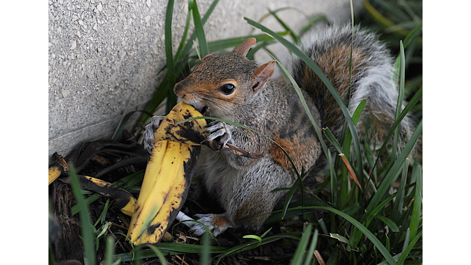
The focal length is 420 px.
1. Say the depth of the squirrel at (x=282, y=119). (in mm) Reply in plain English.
The squirrel at (x=282, y=119) sits about 319 millimeters away.
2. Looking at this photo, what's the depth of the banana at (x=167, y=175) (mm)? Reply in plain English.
Around 276 millimeters.
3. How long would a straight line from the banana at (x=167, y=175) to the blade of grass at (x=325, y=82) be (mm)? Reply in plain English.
Best guess: 131 millimeters.
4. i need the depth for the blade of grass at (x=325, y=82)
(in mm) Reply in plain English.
305 millimeters or so.
